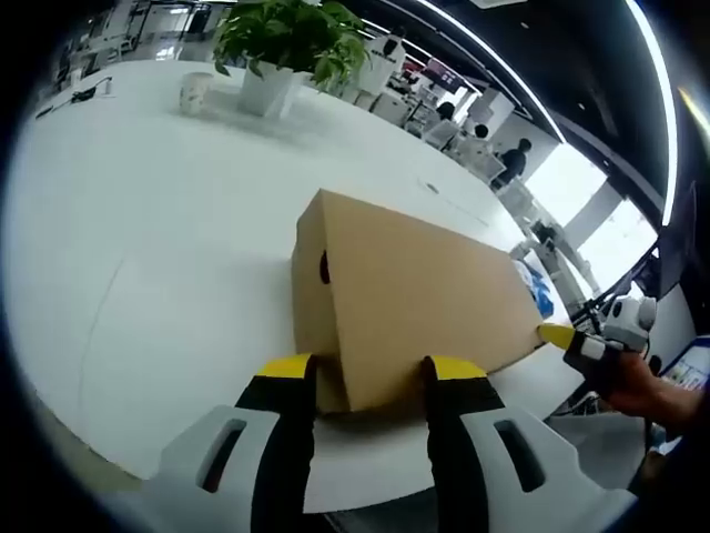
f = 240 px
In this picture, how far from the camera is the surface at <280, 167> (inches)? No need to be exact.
13 in.

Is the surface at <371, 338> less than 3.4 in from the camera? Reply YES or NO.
NO.

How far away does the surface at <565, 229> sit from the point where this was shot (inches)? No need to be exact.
138 in.

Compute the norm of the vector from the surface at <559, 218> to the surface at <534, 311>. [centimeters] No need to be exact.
539 cm.

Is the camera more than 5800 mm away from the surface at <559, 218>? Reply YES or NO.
NO.

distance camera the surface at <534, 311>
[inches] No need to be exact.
9 in.

